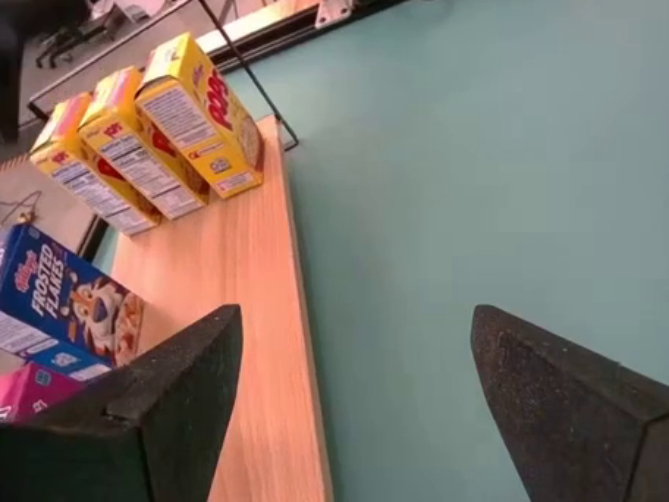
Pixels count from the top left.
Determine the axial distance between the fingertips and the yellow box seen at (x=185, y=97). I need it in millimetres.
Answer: 273 millimetres.
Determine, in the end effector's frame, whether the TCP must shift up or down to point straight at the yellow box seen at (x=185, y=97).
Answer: Up.
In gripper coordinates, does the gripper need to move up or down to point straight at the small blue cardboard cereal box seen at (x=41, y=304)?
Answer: Down.
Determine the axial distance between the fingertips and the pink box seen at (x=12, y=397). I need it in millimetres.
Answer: 86 millimetres.
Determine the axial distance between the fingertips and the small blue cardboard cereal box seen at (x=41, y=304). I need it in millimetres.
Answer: 185 millimetres.
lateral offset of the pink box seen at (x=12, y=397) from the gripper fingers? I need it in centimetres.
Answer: 15.3 centimetres to the left.
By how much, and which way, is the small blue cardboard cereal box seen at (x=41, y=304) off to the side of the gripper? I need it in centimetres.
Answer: 19.3 centimetres to the left.
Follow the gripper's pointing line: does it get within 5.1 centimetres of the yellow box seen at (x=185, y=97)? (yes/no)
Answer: No.
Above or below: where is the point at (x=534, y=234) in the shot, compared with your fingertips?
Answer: Above.
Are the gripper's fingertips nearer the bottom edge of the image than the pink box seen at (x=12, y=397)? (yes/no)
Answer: No.
